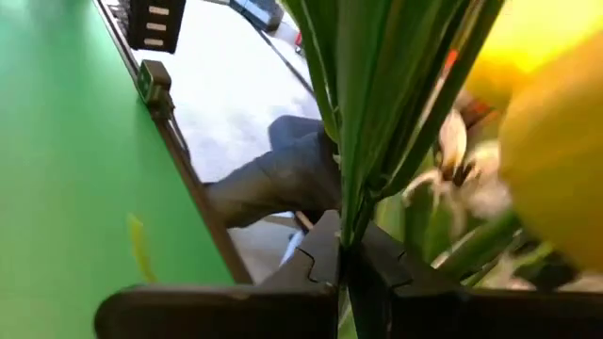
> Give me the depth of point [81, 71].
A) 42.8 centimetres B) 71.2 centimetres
A
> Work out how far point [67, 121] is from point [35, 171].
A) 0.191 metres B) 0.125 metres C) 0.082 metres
C
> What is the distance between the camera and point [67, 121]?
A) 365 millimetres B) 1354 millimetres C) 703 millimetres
A
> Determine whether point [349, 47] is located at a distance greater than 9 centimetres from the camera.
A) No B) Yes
A
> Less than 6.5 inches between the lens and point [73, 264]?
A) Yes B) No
B
